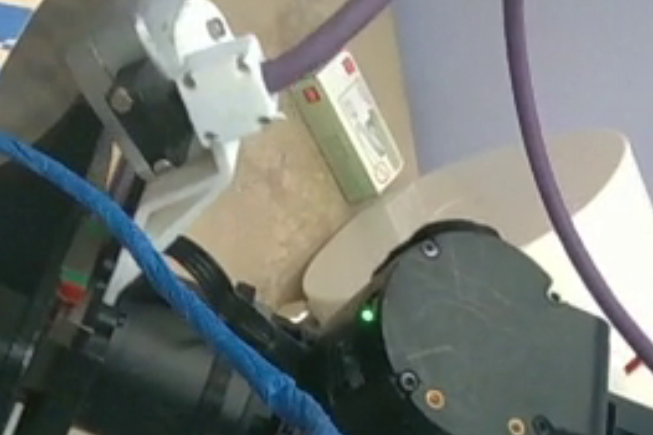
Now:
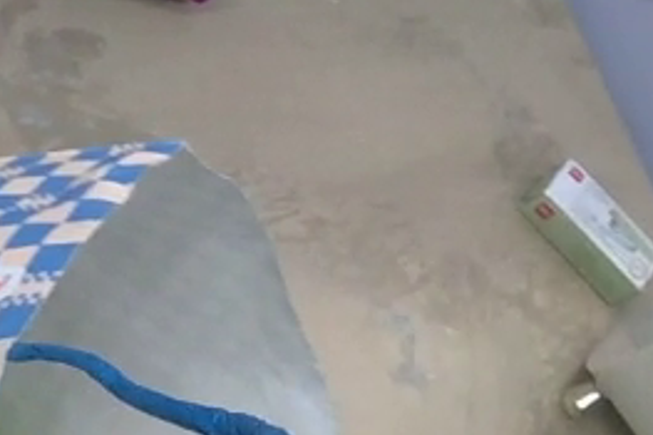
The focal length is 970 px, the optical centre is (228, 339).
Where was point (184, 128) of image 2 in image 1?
out of view
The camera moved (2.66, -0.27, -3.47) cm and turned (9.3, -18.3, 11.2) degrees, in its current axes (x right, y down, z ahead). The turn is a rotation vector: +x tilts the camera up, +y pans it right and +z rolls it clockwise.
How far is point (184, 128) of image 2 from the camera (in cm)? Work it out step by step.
Same point in image 1: out of view, so can't triangulate
Depth ~ 66.0 cm
